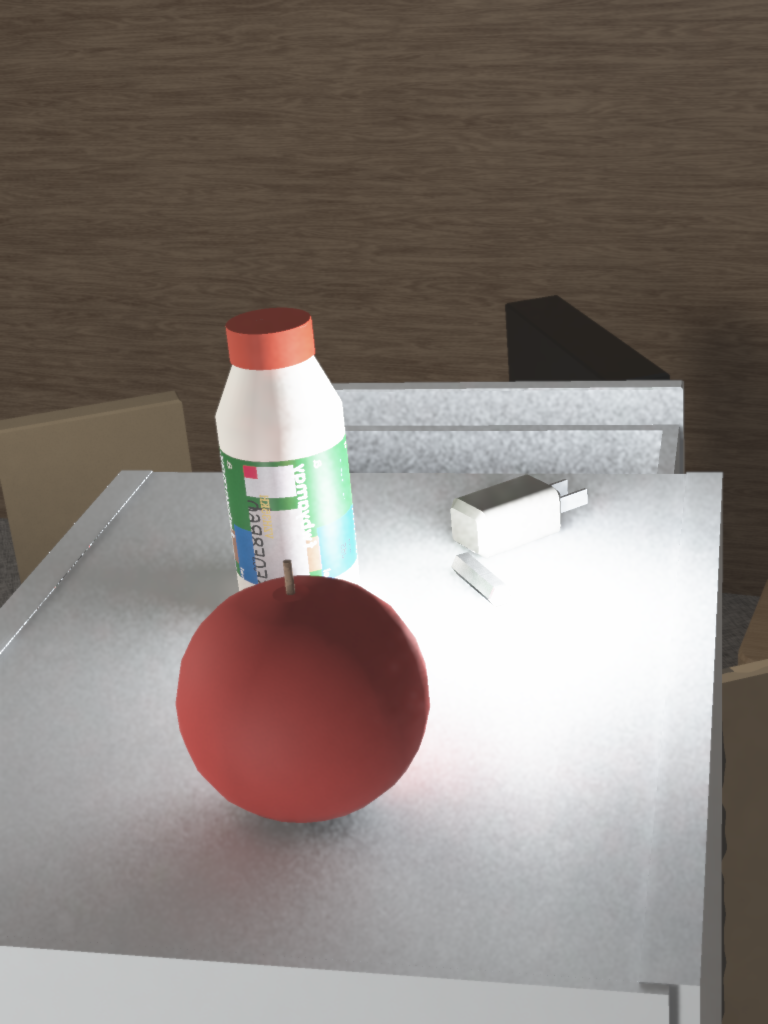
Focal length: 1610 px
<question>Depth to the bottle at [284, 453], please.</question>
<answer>56.1 centimeters</answer>
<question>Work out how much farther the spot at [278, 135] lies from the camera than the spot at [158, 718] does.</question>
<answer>320.9 centimeters</answer>
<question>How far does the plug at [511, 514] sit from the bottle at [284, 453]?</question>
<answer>10.5 centimeters</answer>
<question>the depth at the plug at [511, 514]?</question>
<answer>62.0 centimeters</answer>
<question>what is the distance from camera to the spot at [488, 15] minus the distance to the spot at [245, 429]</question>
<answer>288.1 centimeters</answer>
